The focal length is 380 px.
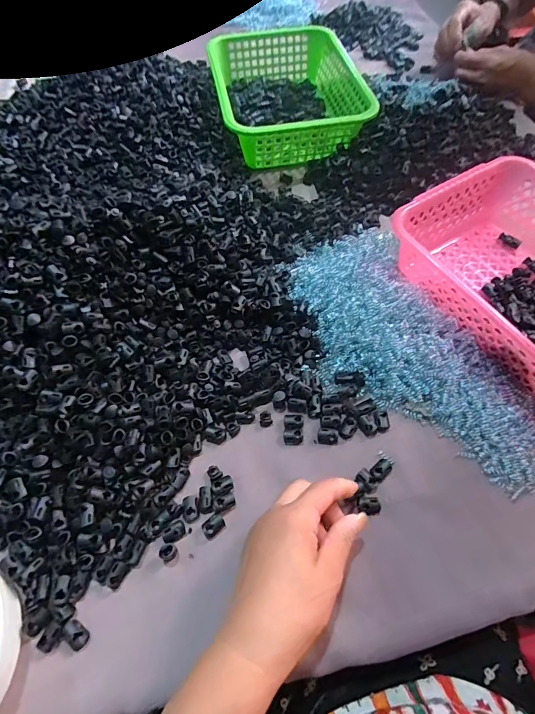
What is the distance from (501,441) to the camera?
368 millimetres

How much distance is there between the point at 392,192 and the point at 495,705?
22.03 inches

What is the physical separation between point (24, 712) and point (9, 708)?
0.011 metres

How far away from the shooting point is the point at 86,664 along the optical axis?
0.286 meters

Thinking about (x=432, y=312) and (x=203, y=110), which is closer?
(x=432, y=312)

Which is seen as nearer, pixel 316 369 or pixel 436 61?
pixel 316 369

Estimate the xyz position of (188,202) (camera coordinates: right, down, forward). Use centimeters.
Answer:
(-9.0, -17.6, 43.1)

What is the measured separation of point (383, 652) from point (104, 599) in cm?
22.6

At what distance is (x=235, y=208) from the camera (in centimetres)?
48.1

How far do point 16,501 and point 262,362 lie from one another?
0.837 ft

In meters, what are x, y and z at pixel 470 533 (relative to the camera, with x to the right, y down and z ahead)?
(0.184, 0.160, 0.345)

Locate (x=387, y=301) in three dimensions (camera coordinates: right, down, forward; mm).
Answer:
(132, -61, 417)

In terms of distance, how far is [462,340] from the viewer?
0.423 metres

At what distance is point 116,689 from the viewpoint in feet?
0.912

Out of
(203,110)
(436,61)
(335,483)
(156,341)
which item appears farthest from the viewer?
(436,61)

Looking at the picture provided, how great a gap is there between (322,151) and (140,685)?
2.188 ft

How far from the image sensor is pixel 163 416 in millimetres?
352

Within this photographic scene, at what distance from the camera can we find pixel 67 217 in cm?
38.1

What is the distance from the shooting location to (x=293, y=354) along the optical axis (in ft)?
1.355

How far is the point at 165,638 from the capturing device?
0.980 feet

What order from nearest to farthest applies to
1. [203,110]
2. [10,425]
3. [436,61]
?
1. [10,425]
2. [203,110]
3. [436,61]

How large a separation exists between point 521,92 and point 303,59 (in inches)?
15.69

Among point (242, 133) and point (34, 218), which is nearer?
point (34, 218)
